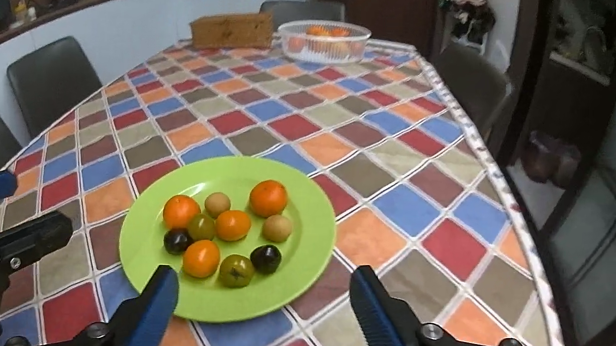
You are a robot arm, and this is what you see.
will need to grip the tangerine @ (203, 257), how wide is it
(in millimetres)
33 mm
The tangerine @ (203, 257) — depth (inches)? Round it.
10 in
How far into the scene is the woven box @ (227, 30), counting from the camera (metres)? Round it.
0.86 m
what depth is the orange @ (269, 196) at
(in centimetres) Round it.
31 cm
